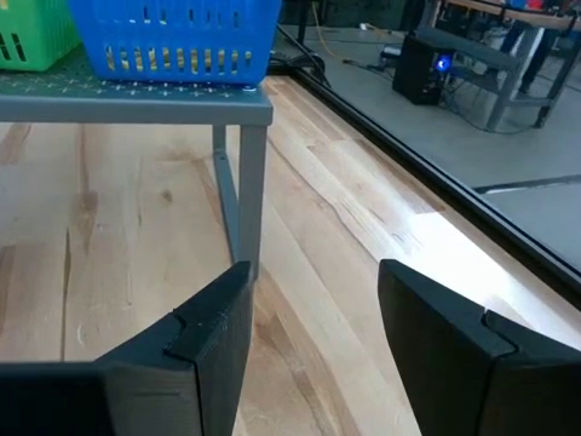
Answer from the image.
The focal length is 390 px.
| distant one of point column 156, row 284, point column 337, row 386 | point column 156, row 284 |
| camera-to-point column 206, row 251 distance | 0.310m |
| point column 230, row 227 camera range | 0.334m |
| point column 287, row 222 depth value | 0.356m |
